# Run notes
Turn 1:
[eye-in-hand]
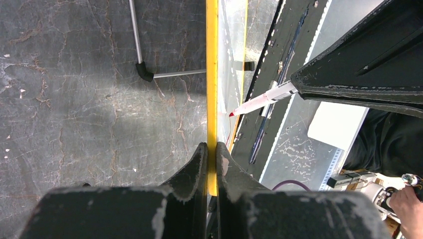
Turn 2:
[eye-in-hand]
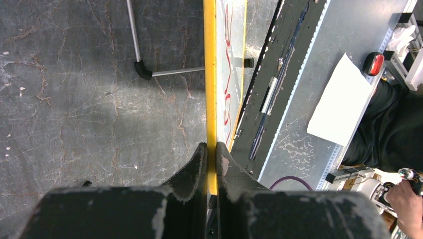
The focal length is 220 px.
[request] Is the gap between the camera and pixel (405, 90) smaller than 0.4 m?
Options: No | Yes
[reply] No
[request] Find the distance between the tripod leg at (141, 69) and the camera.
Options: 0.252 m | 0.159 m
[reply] 0.252 m
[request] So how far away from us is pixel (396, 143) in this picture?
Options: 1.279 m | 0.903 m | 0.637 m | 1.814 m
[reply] 0.903 m
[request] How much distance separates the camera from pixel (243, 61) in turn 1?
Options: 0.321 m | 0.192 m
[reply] 0.321 m
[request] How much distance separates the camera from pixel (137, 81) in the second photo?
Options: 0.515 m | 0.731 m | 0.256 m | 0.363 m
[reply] 0.256 m
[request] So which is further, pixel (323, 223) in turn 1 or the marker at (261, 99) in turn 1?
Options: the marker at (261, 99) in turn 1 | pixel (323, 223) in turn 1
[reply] the marker at (261, 99) in turn 1
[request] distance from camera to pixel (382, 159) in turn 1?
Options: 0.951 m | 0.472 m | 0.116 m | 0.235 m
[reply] 0.951 m
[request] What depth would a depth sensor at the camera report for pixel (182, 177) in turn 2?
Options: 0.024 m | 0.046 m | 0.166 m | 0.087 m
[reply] 0.087 m
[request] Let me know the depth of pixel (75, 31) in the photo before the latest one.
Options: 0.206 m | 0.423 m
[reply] 0.206 m
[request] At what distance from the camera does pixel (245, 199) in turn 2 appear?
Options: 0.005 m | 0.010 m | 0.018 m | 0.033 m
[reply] 0.033 m
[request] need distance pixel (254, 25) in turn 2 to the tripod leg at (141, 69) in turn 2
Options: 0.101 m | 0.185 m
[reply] 0.185 m
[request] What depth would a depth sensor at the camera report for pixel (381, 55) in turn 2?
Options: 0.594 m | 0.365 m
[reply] 0.594 m
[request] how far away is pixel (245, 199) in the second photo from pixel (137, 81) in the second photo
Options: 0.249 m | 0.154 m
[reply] 0.249 m
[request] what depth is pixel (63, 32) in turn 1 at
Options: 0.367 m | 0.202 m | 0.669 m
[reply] 0.202 m
